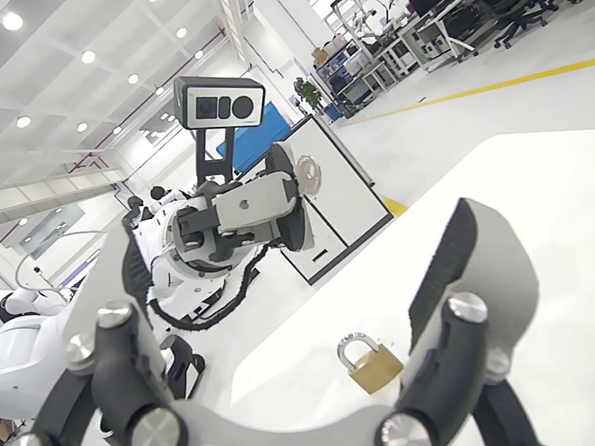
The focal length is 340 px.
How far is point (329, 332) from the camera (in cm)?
46.4
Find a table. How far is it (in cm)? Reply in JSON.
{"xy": [590, 240], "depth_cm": 27.6}
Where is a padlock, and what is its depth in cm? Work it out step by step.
Pixel: (369, 364)
Edge pixels: (350, 376), (382, 344)
Apparent span = sqrt((382 - 350)**2 + (376 - 344)**2) = 45 px
Physical span ~ 4.4 cm
Depth = focal length * physical span / apparent span = 340 * 4.4 / 45 = 33.2 cm
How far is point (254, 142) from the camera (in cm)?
225.7
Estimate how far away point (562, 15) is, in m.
3.099
